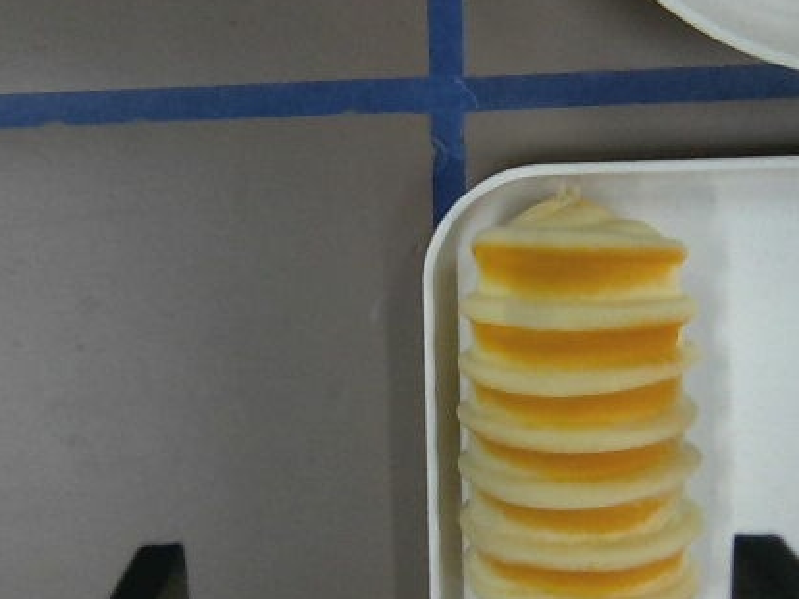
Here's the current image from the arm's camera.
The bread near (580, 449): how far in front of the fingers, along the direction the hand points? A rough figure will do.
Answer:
7 centimetres.
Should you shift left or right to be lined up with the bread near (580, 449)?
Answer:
Right.
